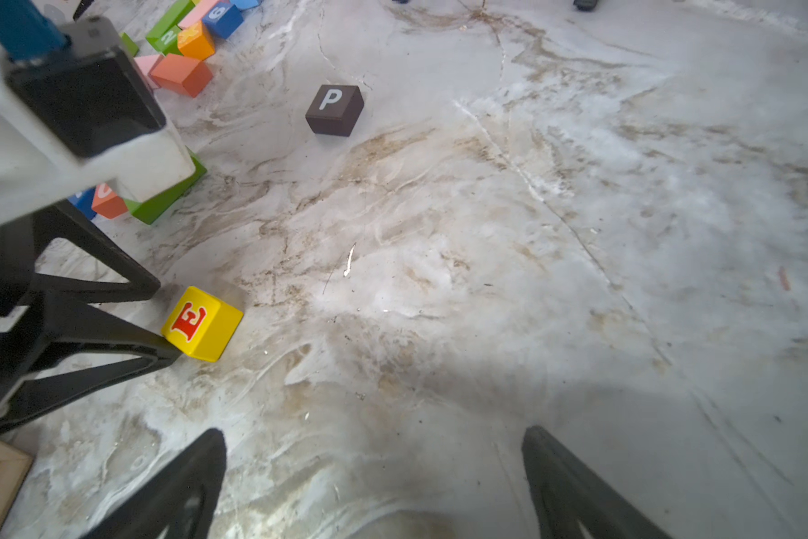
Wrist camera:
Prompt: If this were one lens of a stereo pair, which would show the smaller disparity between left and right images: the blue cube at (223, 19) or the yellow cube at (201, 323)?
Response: the blue cube

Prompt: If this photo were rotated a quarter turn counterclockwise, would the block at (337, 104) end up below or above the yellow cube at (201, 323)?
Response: above

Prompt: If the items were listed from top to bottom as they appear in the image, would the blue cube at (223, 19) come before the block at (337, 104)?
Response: yes

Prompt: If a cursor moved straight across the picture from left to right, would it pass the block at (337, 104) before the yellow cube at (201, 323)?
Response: no

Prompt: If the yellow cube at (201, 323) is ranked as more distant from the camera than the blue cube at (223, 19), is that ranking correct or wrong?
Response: wrong

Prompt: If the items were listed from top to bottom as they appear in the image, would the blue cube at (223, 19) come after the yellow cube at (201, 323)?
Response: no

